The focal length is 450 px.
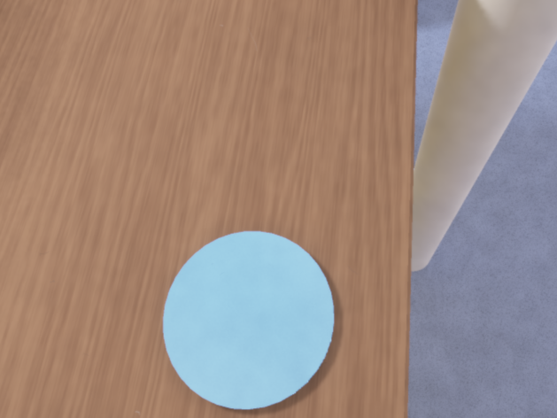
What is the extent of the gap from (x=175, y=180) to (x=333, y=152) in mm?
102

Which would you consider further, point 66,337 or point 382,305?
point 66,337

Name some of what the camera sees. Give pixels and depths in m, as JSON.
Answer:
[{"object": "coaster", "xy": [248, 320], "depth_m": 0.247}]

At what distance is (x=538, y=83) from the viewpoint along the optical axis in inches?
47.85

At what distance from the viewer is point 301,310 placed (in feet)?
0.802

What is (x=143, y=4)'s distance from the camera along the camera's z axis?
1.163 feet

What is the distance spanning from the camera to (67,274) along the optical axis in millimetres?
279

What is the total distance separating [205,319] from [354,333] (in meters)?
0.082

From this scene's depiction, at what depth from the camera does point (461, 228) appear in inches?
43.54

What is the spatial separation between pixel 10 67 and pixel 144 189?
168 mm

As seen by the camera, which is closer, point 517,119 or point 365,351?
point 365,351

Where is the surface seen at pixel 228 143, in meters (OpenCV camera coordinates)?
(-0.032, -0.043, 0.295)

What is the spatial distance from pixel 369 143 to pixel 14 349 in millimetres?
246

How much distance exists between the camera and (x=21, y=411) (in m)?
0.253

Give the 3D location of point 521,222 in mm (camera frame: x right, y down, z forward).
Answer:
(584, 33, 1089)

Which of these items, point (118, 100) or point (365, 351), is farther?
point (118, 100)

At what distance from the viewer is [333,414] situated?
227 mm

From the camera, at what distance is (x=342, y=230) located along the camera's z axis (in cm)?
26.1
